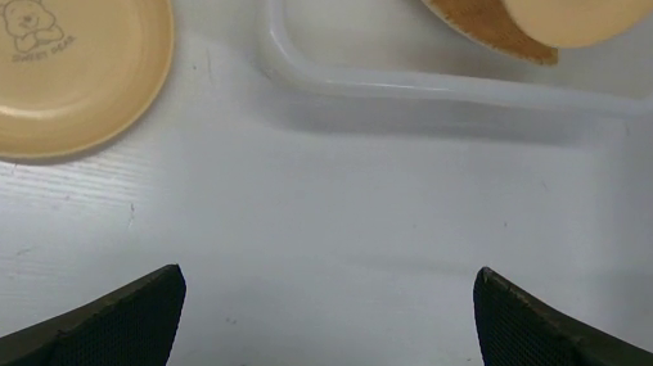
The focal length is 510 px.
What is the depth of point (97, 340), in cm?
9.8
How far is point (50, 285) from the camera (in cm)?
36.9
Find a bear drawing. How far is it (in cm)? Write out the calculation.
Position in the image: (32, 27)
Edge pixels: (8, 33), (49, 12)
Apparent span = √((49 − 8)² + (33 − 12)²) = 46 px
Real span ≈ 3.2 cm
Depth = focal length × real span ÷ apparent span = 510 × 3.2 ÷ 46 = 35.5 cm
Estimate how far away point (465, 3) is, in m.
0.495
